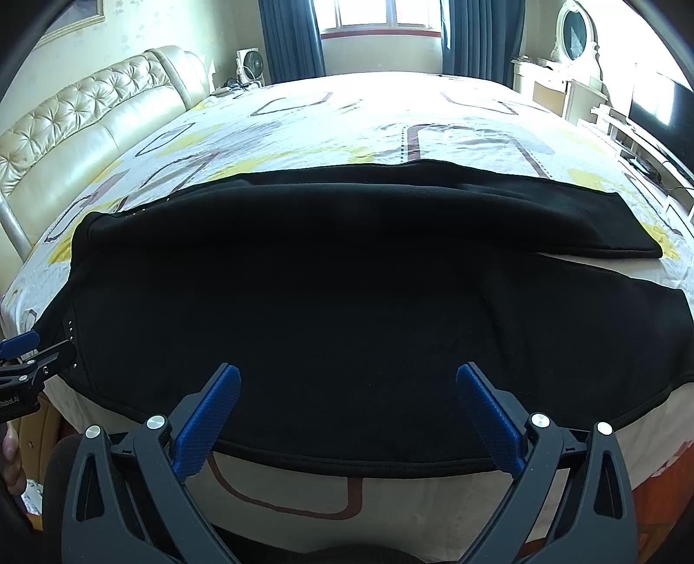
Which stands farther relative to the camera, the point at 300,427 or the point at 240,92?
the point at 240,92

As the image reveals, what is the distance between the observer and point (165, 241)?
21.1cm

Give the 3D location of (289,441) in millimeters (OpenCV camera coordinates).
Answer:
(-30, 77, 115)

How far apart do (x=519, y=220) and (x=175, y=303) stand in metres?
0.281

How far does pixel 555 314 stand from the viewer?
5.66 inches

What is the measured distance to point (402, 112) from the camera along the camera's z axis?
47.3 centimetres

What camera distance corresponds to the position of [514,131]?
15.75 inches

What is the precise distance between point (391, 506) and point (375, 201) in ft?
0.653

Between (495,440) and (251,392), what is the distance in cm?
12.1

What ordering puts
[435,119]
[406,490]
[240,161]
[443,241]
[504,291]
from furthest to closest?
[435,119] → [240,161] → [443,241] → [504,291] → [406,490]

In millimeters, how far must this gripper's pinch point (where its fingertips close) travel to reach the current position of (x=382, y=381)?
21

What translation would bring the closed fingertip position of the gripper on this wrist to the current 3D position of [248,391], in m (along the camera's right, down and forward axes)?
(-0.058, 0.021, 0.004)

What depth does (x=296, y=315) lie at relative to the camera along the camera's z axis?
16.3 centimetres

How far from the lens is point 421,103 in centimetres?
53.2

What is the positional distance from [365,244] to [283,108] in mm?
663

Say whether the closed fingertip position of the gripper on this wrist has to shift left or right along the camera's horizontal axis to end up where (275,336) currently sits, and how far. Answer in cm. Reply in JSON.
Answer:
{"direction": "left", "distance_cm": 4.6}

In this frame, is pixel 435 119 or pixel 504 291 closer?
pixel 504 291

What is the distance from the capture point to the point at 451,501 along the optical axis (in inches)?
3.84

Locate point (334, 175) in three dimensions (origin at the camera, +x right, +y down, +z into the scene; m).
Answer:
(-0.017, -0.125, 0.276)

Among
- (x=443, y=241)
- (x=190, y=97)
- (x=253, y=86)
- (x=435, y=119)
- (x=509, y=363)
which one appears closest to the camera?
(x=509, y=363)

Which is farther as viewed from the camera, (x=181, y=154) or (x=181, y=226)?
(x=181, y=154)

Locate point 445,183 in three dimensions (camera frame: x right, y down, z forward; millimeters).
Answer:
(103, -113, 257)

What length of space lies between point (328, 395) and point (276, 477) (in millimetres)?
61

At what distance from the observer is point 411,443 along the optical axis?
0.110 meters

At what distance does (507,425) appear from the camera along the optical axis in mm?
62

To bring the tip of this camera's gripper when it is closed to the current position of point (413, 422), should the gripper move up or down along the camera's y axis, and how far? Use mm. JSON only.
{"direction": "down", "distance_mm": 30}

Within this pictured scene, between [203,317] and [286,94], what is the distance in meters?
1.007
